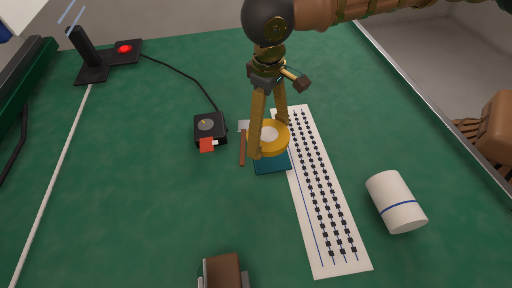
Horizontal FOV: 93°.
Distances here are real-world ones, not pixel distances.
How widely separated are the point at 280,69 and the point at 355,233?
18.68 inches

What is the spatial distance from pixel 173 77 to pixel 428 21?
10.572 feet

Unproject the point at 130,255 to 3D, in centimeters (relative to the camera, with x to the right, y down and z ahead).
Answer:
(-33.1, 29.4, 64.0)

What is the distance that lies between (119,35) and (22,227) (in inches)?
92.42

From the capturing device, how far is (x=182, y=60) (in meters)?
1.188

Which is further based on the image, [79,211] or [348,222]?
[79,211]

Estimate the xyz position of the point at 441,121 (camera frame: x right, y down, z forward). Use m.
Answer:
(0.642, -0.078, 0.840)

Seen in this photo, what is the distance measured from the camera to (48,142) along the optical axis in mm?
897

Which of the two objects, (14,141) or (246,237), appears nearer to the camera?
(246,237)

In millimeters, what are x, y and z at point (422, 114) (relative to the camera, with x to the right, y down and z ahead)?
(619, -110, 902)

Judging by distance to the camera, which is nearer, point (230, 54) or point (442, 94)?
point (230, 54)

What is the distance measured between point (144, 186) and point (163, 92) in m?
0.455

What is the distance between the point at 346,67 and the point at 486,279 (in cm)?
85.8

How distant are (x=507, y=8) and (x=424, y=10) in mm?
3058

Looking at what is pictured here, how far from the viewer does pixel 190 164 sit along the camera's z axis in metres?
0.809

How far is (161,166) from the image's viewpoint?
0.810 m

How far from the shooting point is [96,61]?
3.719 ft

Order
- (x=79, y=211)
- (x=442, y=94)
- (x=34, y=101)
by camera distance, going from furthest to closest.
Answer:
1. (x=442, y=94)
2. (x=34, y=101)
3. (x=79, y=211)

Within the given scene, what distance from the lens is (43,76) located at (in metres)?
1.156

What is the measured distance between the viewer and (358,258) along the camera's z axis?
0.609 metres

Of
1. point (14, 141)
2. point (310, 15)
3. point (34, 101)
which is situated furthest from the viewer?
point (34, 101)

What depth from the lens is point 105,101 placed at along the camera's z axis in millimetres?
1025

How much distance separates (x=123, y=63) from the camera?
1159mm
